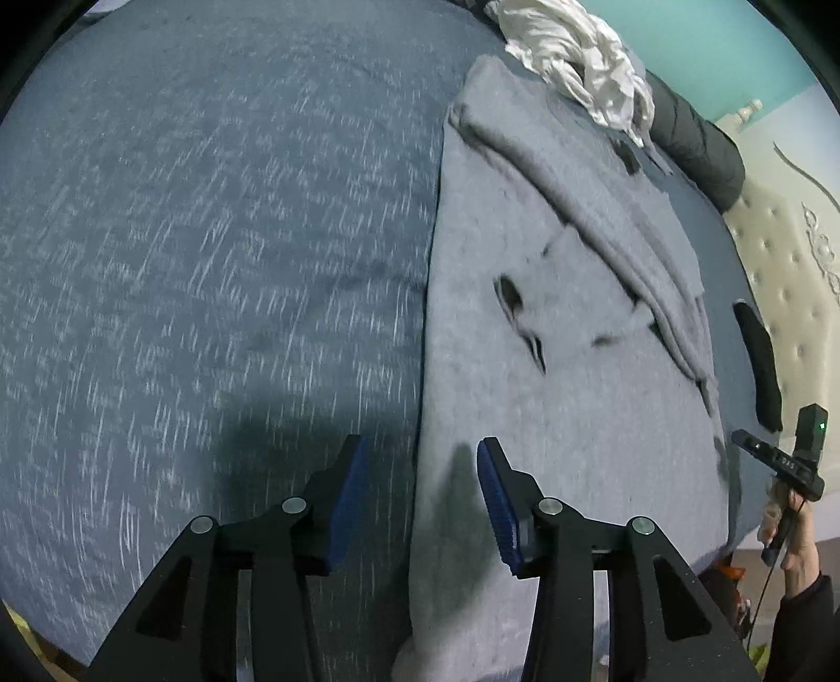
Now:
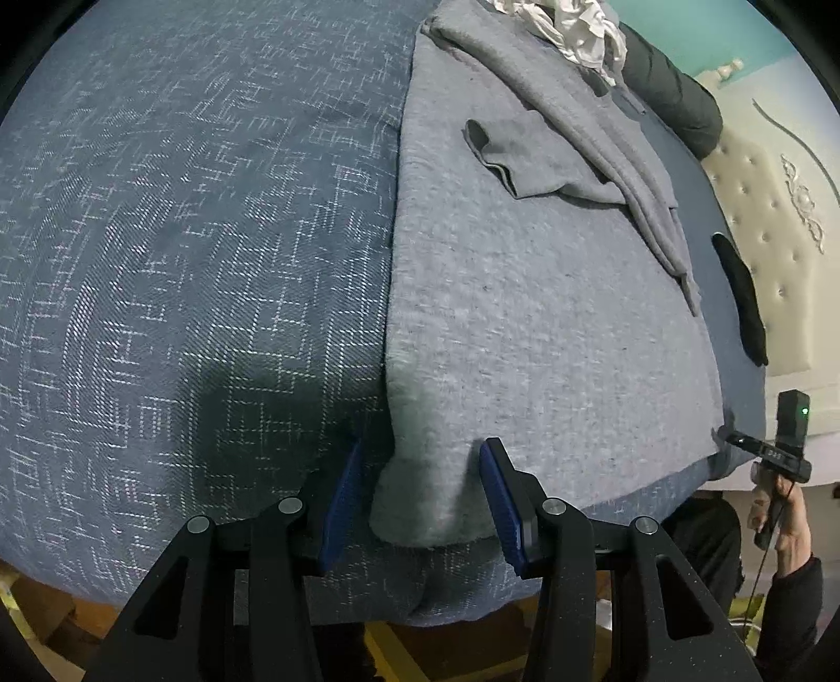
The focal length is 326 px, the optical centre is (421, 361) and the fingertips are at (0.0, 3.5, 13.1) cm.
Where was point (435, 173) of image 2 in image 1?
[462, 374]
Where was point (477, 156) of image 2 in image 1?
[508, 317]
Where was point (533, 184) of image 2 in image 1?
[564, 348]
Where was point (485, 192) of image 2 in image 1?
[513, 378]
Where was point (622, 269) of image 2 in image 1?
[642, 402]
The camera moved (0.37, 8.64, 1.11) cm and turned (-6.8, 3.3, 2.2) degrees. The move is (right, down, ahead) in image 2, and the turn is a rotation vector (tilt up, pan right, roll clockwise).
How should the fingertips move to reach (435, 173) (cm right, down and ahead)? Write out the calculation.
In image 1: (462, 374)
Lens distortion: too large to triangulate
Depth ≈ 16.1 cm
Right of the camera ≈ 0.8 cm
Down from the camera ≈ -10.5 cm
Offset = (right, down, depth) − fingertips = (0.8, -10.5, 16.1) − (0.0, 3.5, 13.1) = (0.8, -14.0, 3.0) cm
Between the fingers? no
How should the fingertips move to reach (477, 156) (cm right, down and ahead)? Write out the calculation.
In image 1: (508, 317)
Lens distortion: too large to triangulate
Depth ≈ 18.1 cm
Right of the camera ≈ 3.7 cm
Down from the camera ≈ -13.5 cm
Offset = (right, down, depth) − fingertips = (3.7, -13.5, 18.1) − (0.0, 3.5, 13.1) = (3.7, -17.0, 5.0) cm
Between the fingers? no
